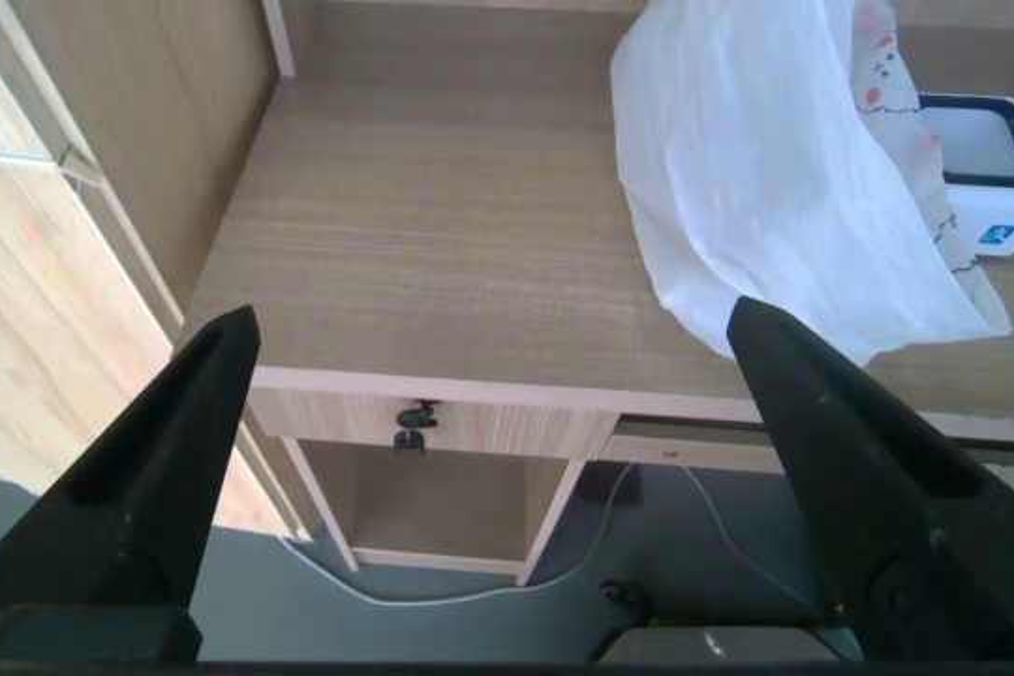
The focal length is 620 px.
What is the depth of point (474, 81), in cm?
58.8
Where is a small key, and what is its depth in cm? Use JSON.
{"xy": [417, 423], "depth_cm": 44.5}
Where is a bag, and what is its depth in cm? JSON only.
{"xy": [772, 169], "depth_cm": 35.1}
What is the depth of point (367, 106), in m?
0.564
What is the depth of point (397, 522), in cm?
93.9
